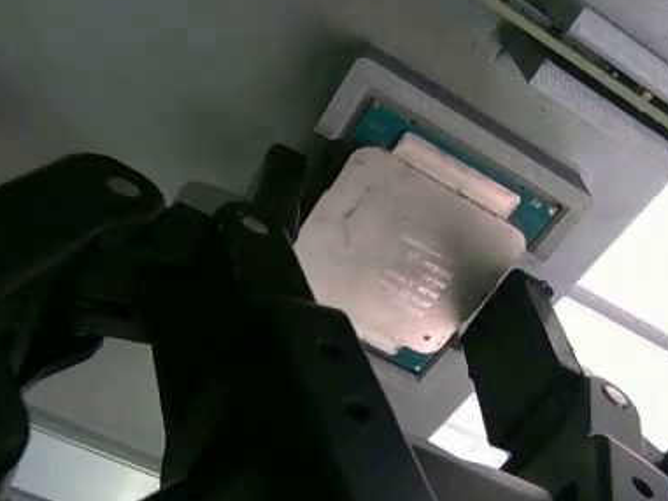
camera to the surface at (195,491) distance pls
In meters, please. around 0.072 meters
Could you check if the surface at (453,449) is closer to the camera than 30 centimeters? yep
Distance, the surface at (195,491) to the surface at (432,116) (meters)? around 0.089 meters
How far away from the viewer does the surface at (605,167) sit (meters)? around 0.150 meters
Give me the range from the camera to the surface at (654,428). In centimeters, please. around 20.0 centimeters
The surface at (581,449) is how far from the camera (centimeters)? around 10.3 centimeters
